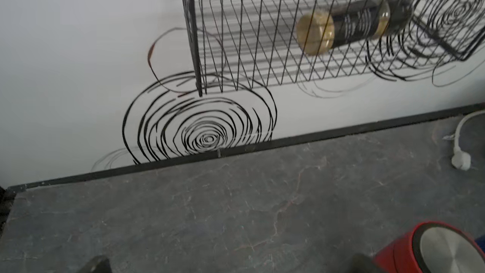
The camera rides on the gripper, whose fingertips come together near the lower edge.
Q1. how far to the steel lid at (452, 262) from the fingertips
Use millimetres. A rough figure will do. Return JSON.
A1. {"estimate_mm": 222}

